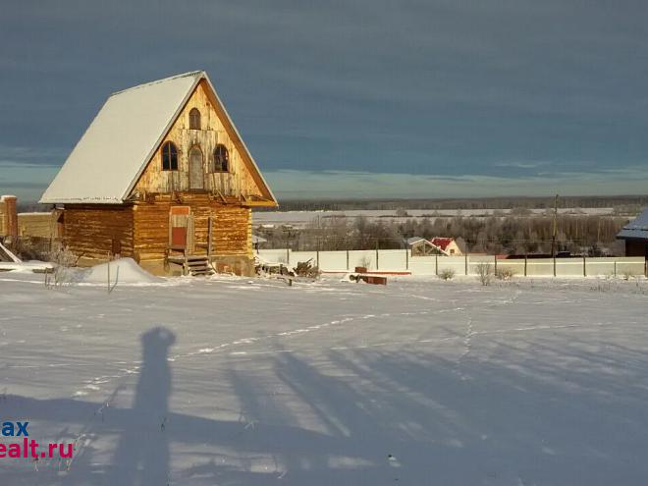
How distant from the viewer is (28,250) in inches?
1160

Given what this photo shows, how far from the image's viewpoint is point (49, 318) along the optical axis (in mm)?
12944

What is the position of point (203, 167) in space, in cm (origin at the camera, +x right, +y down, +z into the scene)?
(-435, -273, 2473)

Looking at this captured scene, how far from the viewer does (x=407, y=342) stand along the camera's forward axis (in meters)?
12.5

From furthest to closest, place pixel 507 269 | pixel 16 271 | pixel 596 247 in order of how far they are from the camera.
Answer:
pixel 596 247 → pixel 507 269 → pixel 16 271

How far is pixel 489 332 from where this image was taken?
13.7 metres

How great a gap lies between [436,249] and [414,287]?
30734 mm

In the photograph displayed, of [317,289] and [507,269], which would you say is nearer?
[317,289]

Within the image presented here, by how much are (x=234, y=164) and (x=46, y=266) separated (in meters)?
8.09

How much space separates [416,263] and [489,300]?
21.8m

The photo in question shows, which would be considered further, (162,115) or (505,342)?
(162,115)

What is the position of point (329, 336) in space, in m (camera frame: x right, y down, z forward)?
(0.10, 1.76, 12.87)

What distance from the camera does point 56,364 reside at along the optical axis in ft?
30.2

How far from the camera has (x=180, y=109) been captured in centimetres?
2351

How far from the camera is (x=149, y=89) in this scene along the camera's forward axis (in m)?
26.9

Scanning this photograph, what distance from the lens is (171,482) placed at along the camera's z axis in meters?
5.33

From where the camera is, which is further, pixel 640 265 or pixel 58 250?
pixel 640 265

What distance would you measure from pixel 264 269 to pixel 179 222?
5.01 metres

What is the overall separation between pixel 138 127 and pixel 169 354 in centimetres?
1605

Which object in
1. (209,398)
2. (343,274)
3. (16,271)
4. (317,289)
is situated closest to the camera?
(209,398)

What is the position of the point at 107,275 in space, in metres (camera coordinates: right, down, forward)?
(-6.13, 0.92, 19.40)

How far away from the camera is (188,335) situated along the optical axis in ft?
40.7

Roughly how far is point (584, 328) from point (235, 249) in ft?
48.5
